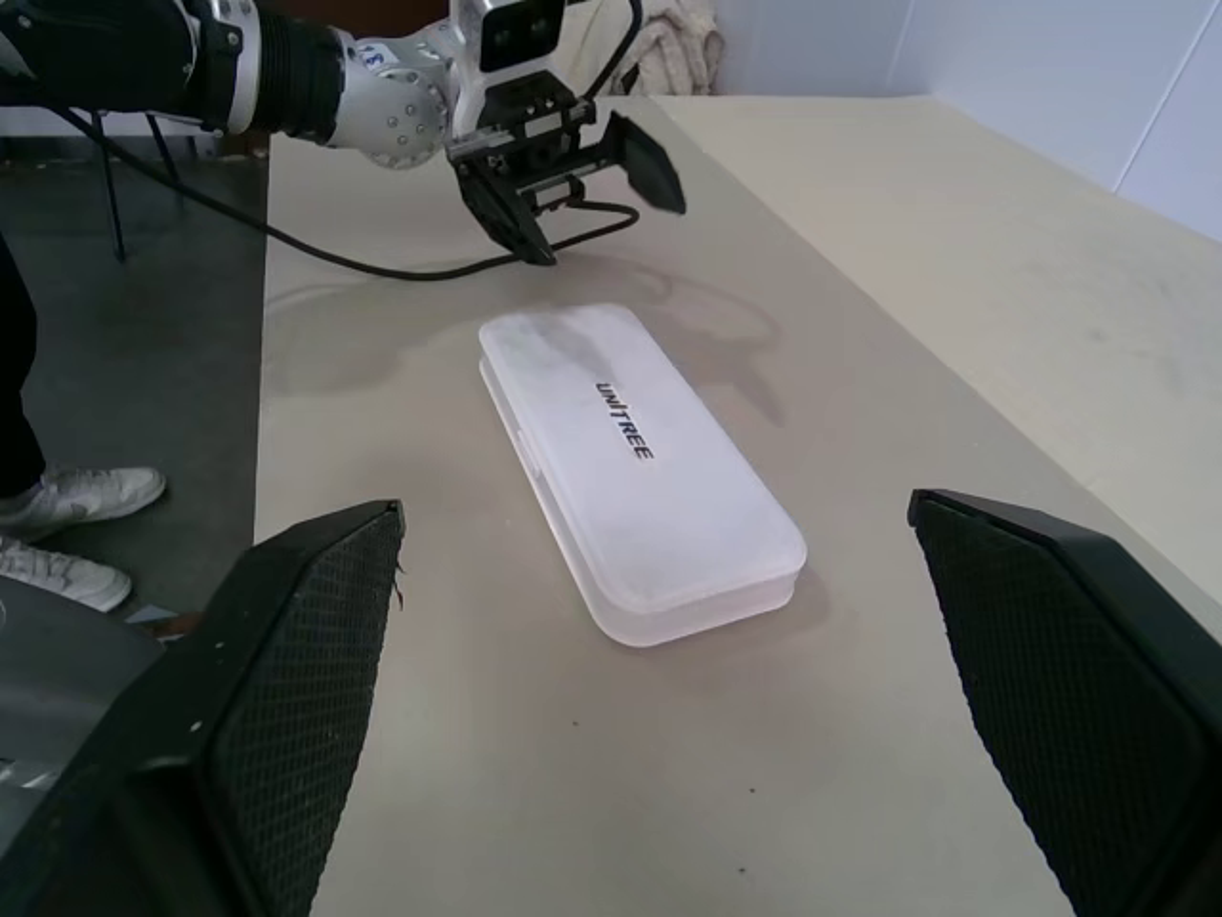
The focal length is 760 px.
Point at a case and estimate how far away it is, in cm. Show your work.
Position in the image: (640, 469)
Edges: (541, 507), (719, 426)
Span in pixels = sqrt((719 - 541)^2 + (507 - 426)^2) = 196 px
Actual span: about 9.4 cm
Depth = focal length * actual span / span in pixels = 760 * 9.4 / 196 = 36.4 cm
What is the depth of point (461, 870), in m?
0.223
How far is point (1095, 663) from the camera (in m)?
0.066
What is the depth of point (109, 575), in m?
1.060
